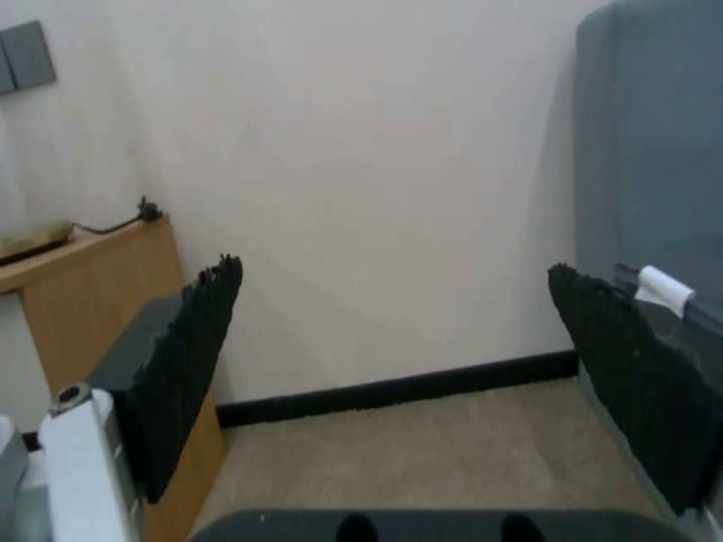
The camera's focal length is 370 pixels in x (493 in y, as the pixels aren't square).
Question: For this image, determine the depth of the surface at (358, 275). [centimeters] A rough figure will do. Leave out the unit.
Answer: 84

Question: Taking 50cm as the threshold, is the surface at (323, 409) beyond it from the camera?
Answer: Yes

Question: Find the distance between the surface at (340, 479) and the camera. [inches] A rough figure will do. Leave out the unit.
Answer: 29

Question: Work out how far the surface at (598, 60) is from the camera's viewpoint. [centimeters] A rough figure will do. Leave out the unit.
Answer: 62

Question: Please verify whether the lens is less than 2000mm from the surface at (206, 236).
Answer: Yes

